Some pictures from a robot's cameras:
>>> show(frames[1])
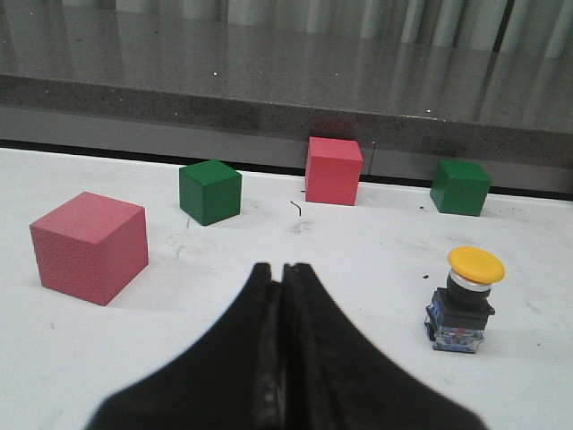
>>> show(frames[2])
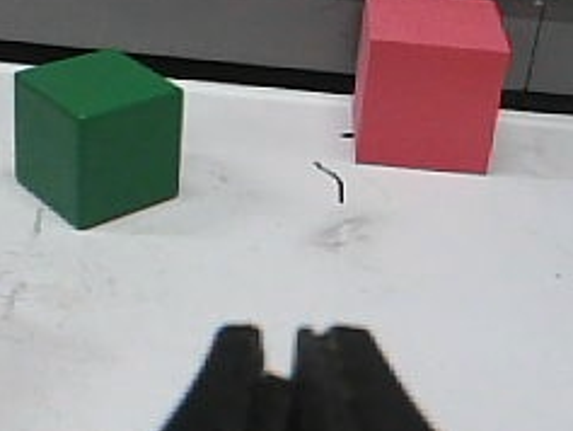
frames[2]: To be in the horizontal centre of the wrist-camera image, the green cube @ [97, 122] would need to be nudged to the right.
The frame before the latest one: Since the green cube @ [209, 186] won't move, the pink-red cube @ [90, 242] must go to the right in the image to meet it.
